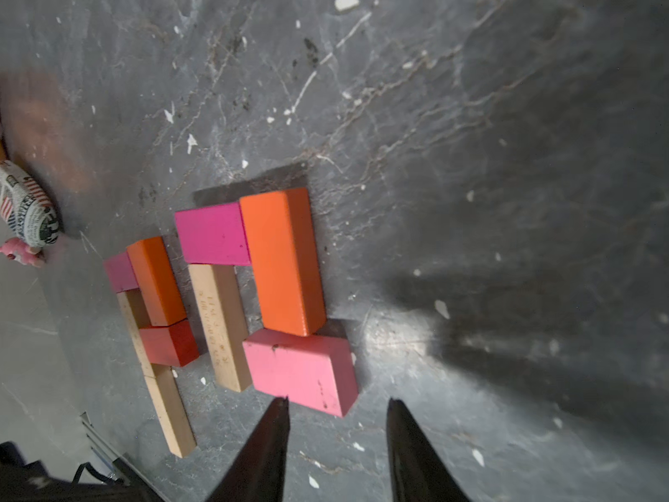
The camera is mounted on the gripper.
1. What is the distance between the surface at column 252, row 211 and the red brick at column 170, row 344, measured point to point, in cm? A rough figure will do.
14
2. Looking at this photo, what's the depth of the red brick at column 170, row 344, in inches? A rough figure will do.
8
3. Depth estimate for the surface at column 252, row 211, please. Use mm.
126
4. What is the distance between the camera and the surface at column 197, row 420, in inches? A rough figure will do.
10
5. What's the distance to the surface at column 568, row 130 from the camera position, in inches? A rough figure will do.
3
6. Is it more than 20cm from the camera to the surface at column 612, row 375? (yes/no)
no
